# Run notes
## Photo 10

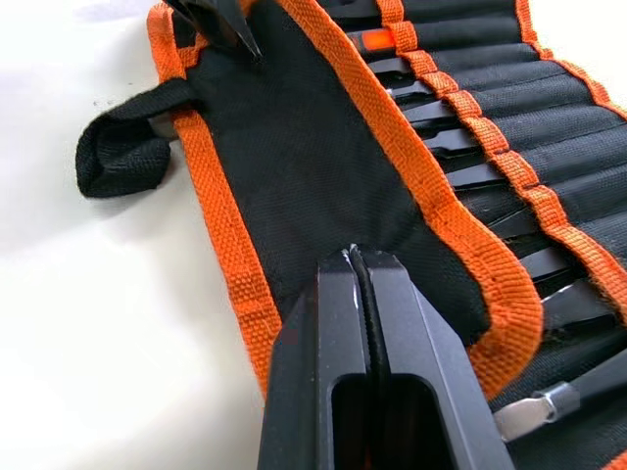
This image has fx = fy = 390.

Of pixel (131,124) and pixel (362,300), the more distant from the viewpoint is pixel (131,124).
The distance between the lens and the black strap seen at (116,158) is 0.115 m.
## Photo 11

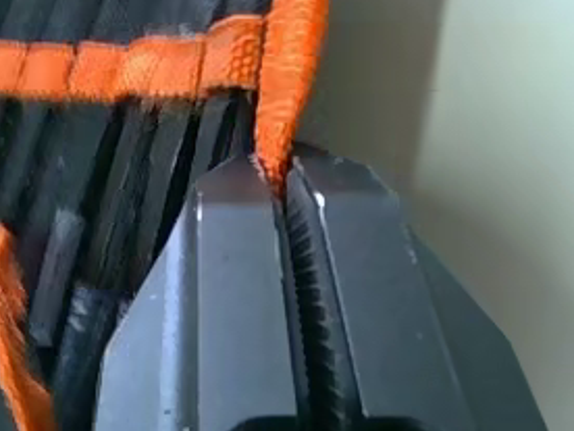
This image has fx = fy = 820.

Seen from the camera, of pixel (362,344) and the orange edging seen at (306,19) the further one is the orange edging seen at (306,19).
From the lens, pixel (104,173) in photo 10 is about 0.111 m away.
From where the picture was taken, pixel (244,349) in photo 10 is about 0.094 m away.
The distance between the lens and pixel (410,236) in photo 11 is 0.074 m.
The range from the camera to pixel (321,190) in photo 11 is 0.077 m.
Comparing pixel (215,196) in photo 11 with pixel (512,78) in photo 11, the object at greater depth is pixel (512,78) in photo 11.
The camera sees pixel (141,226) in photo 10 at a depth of 0.113 m.
